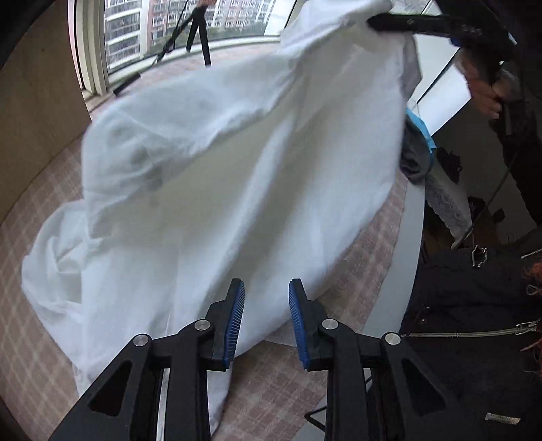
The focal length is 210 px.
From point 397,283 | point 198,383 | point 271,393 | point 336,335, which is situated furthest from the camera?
point 397,283

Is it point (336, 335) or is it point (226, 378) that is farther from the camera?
point (226, 378)

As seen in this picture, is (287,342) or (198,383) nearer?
(198,383)

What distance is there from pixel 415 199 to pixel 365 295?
0.848 feet

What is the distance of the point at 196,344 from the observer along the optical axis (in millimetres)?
64

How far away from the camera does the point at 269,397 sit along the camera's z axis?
7.62 inches

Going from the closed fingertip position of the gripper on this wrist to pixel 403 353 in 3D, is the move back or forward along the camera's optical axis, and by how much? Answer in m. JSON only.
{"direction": "back", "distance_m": 0.077}

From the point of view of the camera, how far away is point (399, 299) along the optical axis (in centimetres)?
26.3

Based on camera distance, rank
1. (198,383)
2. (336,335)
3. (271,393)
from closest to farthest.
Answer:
(198,383), (336,335), (271,393)

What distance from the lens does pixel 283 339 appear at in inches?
9.01

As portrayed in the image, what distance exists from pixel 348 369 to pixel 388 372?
0.016 metres

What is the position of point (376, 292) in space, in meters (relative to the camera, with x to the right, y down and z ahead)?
(0.159, 0.094, 0.266)

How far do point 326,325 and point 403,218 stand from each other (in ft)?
1.156

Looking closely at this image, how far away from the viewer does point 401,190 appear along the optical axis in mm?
365

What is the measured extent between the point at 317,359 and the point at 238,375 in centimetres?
20.0

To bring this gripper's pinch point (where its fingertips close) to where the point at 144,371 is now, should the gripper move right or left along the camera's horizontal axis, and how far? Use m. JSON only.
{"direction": "left", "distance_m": 0.042}

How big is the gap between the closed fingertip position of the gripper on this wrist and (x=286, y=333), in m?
0.140

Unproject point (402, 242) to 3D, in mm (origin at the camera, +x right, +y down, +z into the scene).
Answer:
(234, 24, 308)

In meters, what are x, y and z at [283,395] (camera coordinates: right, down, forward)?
(0.017, 0.206, 0.196)

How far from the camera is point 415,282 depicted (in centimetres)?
27.5

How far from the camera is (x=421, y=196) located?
0.368 metres

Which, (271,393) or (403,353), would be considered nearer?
(403,353)

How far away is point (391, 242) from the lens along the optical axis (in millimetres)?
306

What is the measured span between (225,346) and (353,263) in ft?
0.842

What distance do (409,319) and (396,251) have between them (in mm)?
116

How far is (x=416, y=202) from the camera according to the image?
356 mm

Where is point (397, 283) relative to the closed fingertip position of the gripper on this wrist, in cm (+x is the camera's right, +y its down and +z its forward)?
(20.3, 5.0, 14.4)
